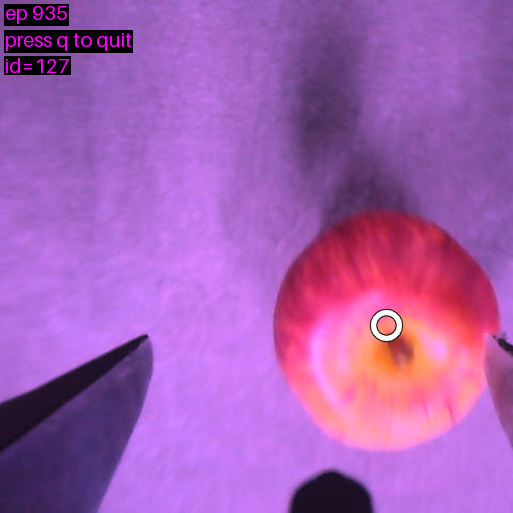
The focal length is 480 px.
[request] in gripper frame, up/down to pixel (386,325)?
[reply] up: 0.4 centimetres
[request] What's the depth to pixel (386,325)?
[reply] 13.8 centimetres
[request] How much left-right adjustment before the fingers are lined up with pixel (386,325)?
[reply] right: 1.8 centimetres
